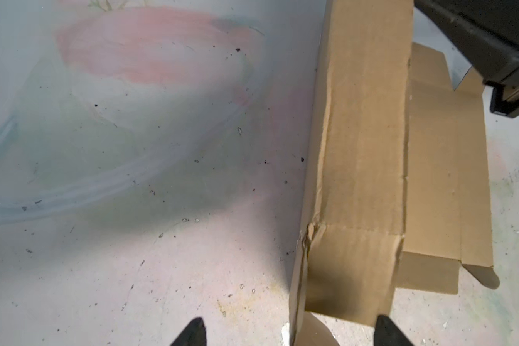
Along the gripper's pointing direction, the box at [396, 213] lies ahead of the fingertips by 17 mm.
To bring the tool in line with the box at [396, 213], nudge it right.
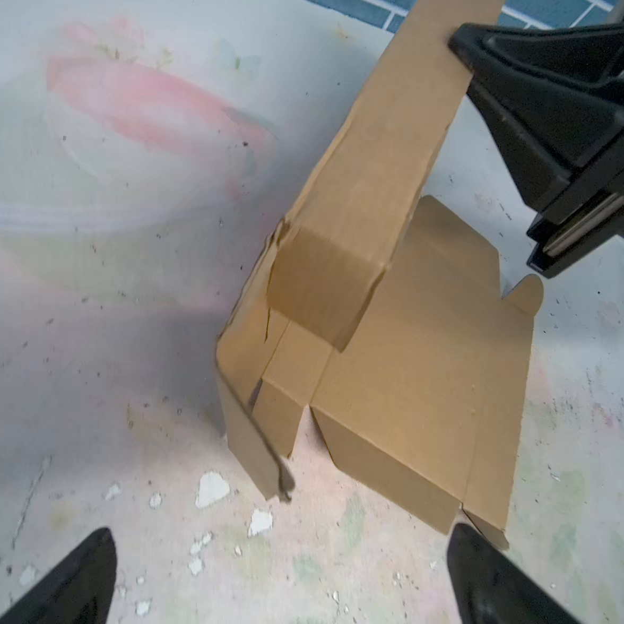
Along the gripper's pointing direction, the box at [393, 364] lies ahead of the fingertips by 182 mm.
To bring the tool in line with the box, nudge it right.
